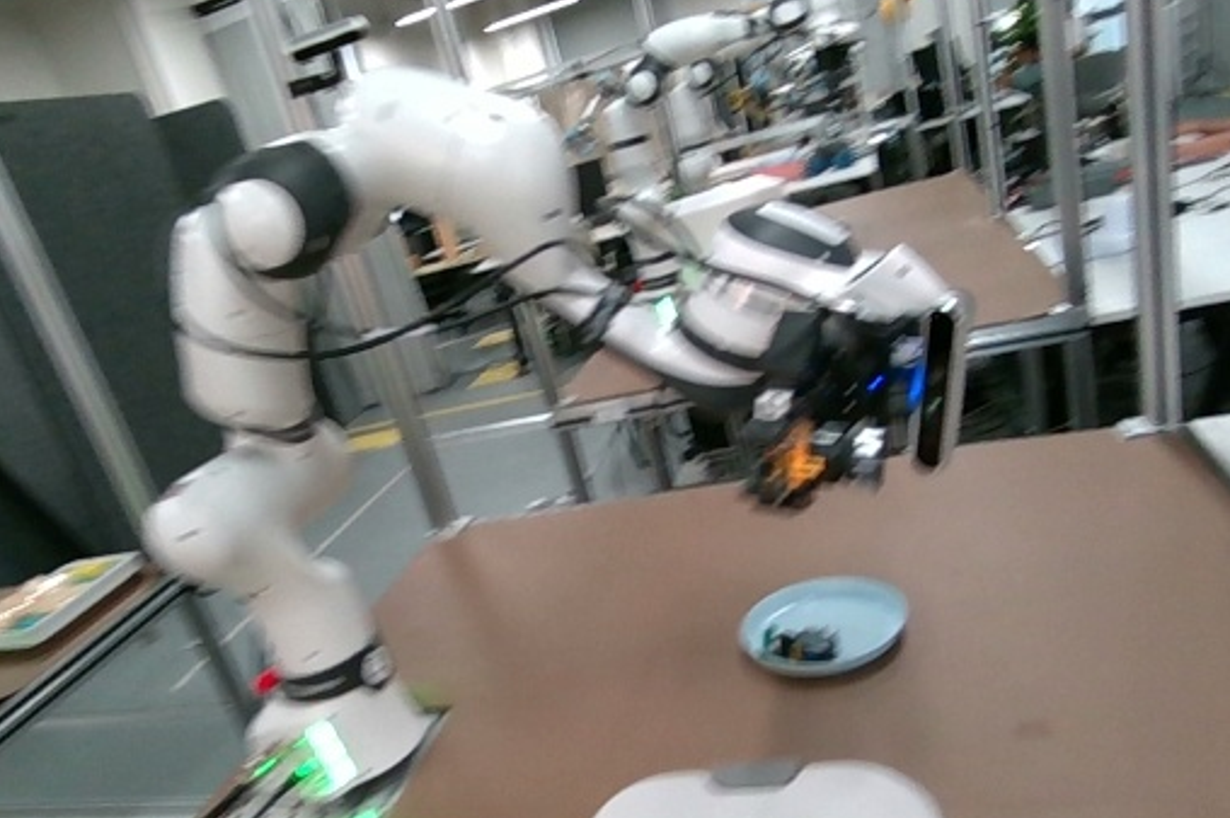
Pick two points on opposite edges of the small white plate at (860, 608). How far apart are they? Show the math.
Physical size ≈ 18.4 cm
Opposite edges: (742, 626), (901, 626)
Size in the image = 901 − 742 = 159 px
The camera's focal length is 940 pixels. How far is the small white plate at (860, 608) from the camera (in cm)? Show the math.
Distance = focal length × physical size / size in the image = 940 × 18.4 / 159 = 108.8 cm
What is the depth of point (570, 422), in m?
2.26
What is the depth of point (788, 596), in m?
1.16
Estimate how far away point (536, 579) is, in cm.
144.5
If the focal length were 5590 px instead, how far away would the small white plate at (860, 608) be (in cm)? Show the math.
Distance = focal length × physical size / size in the image = 5590 × 18.4 / 159 = 646.9 cm
